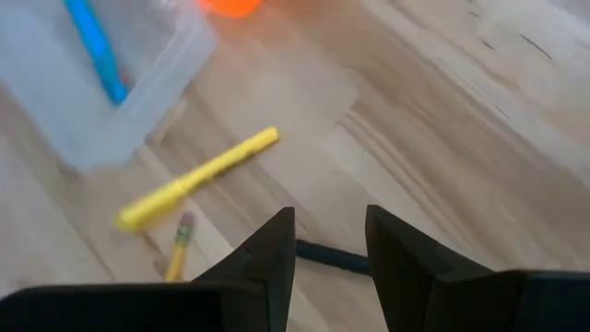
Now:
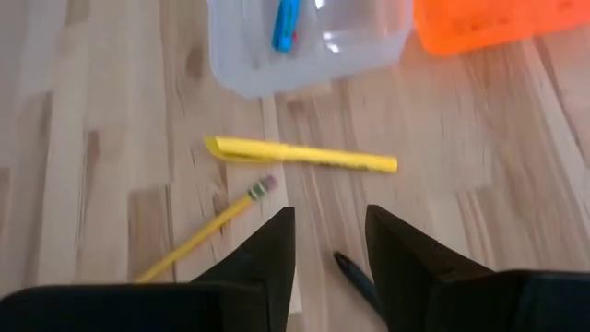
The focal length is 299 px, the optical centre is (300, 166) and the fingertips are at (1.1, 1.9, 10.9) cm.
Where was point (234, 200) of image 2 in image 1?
[171, 255]
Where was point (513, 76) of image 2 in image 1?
out of view
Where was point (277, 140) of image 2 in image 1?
[170, 179]
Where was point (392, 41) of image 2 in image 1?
[191, 31]
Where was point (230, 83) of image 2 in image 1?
[95, 161]
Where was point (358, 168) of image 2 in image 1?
[247, 157]
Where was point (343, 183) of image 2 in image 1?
[246, 178]
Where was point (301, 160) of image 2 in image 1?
[199, 182]
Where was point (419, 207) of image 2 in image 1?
[317, 154]
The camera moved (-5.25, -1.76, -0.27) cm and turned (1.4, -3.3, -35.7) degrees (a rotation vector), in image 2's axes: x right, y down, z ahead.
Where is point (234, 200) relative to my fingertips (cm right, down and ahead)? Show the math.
Match in image 1: (171, 255)
Lens distortion: small
Corrected for the turn = (171, 255) rotated by (-1.4, 3.3, 35.7) degrees = (161, 175)
Disparity in x = 161 - 234 = -73 px
Pixels from centre = 161 - 300 = -139 px
Depth = (focal length * move right - pixels from centre * move ahead) / disparity = (299 * (-5.25) - (-139) * (-0.27)) / (-73) = (-1569.75 - 37.53) / (-73) = -1607.28 / (-73) = 22.0 cm
Right of the camera = (x - centre x) * depth / focal length = (234 - 300) * 22.0 / 299 = -4.9 cm
Down from the camera = (y - centre y) * depth / focal length = (200 - 166) * 22.0 / 299 = 2.5 cm
Offset = (right, down, depth) - fingertips = (-4.9, 2.5, 22.0) - (1.1, 1.9, 10.9) = (-6.0, 0.6, 11.1) cm
Is that point where the fingertips would close? no
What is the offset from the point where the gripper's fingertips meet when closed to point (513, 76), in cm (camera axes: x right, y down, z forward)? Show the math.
Match in image 1: out of view, so can't triangulate
Depth by eye ≈ 18.8 cm
Right of the camera ≈ 13.6 cm
Down from the camera ≈ -5.8 cm
Offset = (right, down, depth) - fingertips = (13.6, -5.8, 18.8) - (1.1, 1.9, 10.9) = (12.5, -7.7, 7.9) cm
Is that point where the fingertips would close? no
